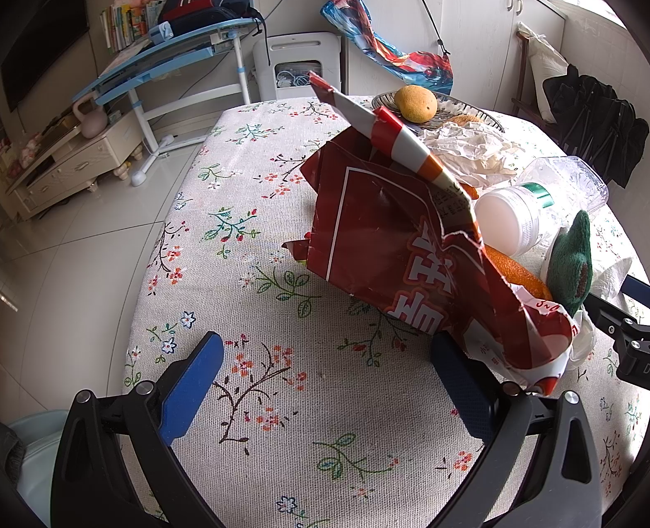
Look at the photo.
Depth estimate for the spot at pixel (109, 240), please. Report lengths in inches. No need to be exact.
Roughly 30in from the viewpoint.
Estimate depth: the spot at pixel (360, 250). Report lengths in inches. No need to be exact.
4in from the camera.
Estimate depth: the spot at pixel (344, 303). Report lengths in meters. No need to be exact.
That's 0.13m.
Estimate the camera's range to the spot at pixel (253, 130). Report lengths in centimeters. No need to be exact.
It's 23cm away.
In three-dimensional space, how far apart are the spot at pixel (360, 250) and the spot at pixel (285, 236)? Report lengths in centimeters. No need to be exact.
Roughly 7cm in a straight line.
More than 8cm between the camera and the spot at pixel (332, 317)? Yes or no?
yes
